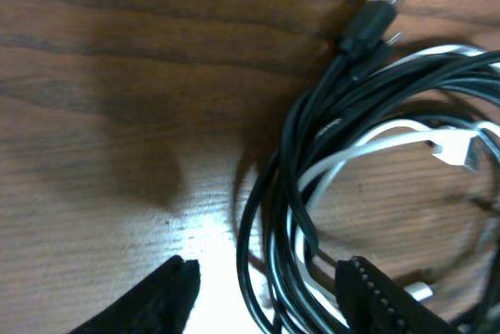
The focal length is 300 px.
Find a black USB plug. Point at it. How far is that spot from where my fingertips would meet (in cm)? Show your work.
Where the fingertips would meet: pixel (265, 274), depth ≈ 9.5 cm
Black USB plug: pixel (374, 18), depth ≈ 10.6 cm
Forward = object depth - fingertip depth = 10.6 - 9.5 = 1.1 cm
Right of the fingertips ≈ 3.8 cm
Down from the fingertips ≈ -8.7 cm
Total distance = √(forward² + right² + down²) = √(1.1² + 3.8² + (-8.7)²) = 9.6 cm
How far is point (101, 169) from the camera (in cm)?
10.8
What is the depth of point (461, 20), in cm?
12.5
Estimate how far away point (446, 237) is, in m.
0.15
